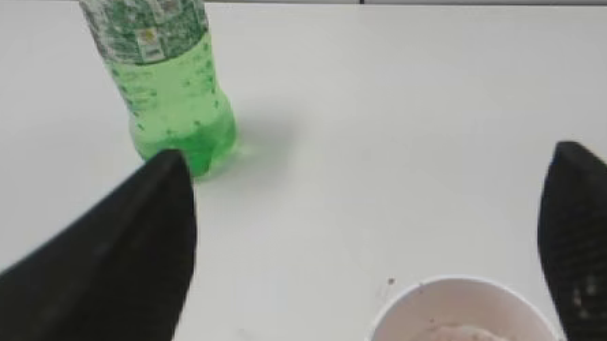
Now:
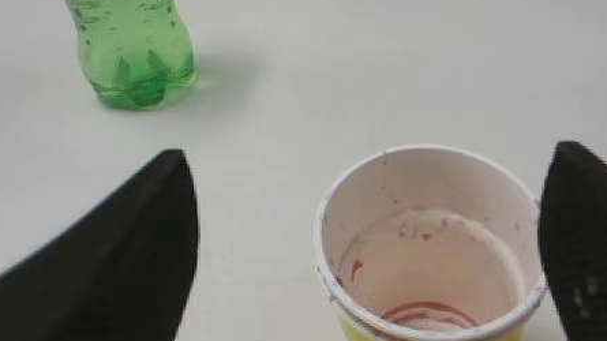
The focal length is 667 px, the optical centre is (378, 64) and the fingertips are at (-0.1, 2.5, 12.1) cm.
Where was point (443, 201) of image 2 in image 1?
[474, 319]
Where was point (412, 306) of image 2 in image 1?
out of view
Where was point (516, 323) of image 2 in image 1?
out of view
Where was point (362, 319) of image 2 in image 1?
out of view
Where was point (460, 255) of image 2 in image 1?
out of view
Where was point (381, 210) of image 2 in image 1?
[418, 329]
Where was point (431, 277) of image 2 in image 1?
out of view
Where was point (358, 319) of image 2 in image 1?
out of view
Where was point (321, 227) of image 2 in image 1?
out of view
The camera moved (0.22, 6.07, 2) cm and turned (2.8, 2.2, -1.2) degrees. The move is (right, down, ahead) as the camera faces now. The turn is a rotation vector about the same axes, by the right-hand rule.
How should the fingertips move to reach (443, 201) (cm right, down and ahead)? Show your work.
Match in image 1: (474, 319)
Lens distortion: small
Corrected for the turn = (474, 319) rotated by (-2.8, -2.2, 1.2) degrees = (444, 358)
Shift in y = 358 - 201 = 157 px
Pixels from centre = 358 - 64 = 294 px
Depth = (focal length * move down - pixels from centre * move ahead) / shift = (667 * 6.07 - 294 * 2) / 157 = (4048.69 - 588) / 157 = 3460.69 / 157 = 22.0 cm
Right of the camera = (x - centre x) * depth / focal length = (443 - 378) * 22.0 / 667 = 2.1 cm
Down from the camera = (y - centre y) * depth / focal length = (201 - 64) * 22.0 / 667 = 4.5 cm
From the fingertips = (right, down, depth) - fingertips = (2.1, 4.5, 22.0) - (-0.1, 2.5, 12.1) = (2.2, 2.0, 9.9) cm
Between the fingers? no
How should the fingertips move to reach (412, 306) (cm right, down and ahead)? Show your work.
Match in image 1: out of view, so can't triangulate
Depth by eye ≈ 24.0 cm
Right of the camera = (x - centre x) * depth / focal length = (412 - 378) * 24.0 / 667 = 1.2 cm
Down from the camera = (y - centre y) * depth / focal length = (306 - 64) * 24.0 / 667 = 8.7 cm
From the fingertips = (right, down, depth) - fingertips = (1.2, 8.7, 24.0) - (-0.1, 2.5, 12.1) = (1.3, 6.2, 11.9) cm
Between the fingers? no
